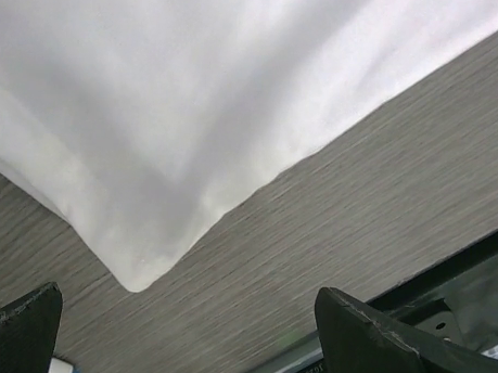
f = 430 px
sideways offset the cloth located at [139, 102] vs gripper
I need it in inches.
left: 0.7 in
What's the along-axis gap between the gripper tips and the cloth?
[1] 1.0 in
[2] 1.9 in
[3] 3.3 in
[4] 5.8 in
2
